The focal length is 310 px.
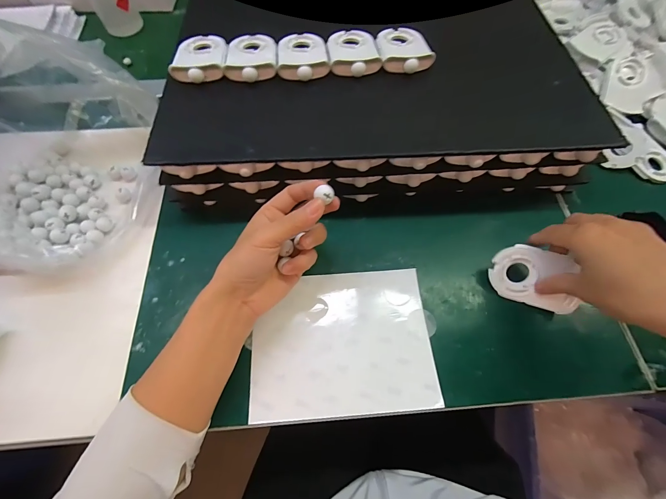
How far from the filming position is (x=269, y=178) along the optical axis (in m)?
0.340

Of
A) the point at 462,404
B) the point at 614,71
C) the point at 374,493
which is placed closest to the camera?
the point at 462,404

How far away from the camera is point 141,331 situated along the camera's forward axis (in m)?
0.311

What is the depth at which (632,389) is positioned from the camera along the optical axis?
0.949ft

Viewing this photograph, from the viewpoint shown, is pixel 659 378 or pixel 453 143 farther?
pixel 453 143

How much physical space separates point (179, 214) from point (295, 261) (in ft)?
0.640

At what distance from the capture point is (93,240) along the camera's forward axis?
34.6 centimetres

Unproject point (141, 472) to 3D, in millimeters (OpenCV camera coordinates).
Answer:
(-139, 161, 224)

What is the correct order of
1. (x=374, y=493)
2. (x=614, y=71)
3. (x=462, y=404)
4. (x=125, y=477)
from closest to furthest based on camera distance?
(x=125, y=477) < (x=462, y=404) < (x=374, y=493) < (x=614, y=71)

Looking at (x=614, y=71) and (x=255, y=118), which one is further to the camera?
(x=614, y=71)

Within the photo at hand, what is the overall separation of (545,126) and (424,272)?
26.2 centimetres

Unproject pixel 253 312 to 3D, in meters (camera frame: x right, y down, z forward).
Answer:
(-0.069, 0.054, 0.267)

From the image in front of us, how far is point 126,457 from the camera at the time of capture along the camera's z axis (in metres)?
0.225

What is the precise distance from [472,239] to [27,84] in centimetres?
57.2

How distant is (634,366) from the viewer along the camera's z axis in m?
0.300

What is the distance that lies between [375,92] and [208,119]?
0.194m

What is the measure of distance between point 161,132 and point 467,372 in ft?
1.285

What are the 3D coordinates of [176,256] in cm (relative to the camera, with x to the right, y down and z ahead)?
(-17.9, 0.8, 35.3)

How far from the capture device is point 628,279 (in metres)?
0.218

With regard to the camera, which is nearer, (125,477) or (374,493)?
(125,477)

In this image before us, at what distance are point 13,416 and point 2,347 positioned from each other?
0.071 m

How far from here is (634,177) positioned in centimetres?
40.9

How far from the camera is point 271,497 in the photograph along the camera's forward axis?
1.321 feet
